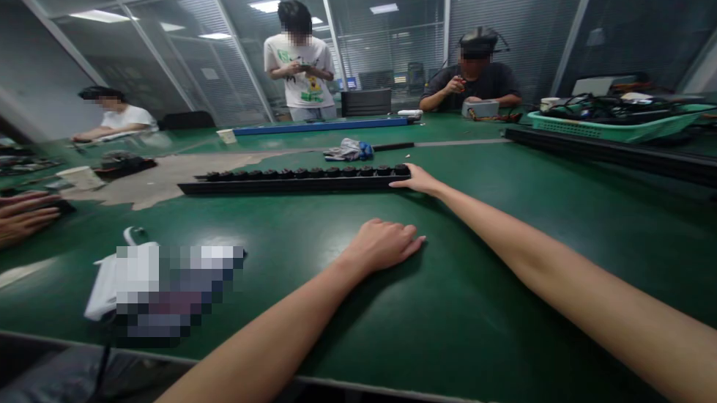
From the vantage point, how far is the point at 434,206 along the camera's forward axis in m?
0.453

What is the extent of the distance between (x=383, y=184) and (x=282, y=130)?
964mm

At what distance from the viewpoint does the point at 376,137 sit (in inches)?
39.21

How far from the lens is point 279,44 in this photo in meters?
1.536

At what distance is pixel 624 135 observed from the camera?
519mm

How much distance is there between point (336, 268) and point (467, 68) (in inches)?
66.34

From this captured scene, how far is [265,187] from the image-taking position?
61.7cm

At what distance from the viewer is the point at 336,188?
56.8 centimetres

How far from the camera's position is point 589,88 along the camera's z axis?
2.901 feet

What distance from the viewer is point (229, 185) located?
2.109 ft

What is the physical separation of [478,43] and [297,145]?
118.7 cm

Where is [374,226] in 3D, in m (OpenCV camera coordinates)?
(0.024, 0.049, 0.342)

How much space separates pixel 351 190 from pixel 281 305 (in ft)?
1.158

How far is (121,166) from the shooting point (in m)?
0.956

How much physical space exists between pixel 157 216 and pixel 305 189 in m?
0.350

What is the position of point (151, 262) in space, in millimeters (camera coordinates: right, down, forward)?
(-320, 123, 401)

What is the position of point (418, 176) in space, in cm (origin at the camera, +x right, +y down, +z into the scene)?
(12.4, -6.8, 46.0)
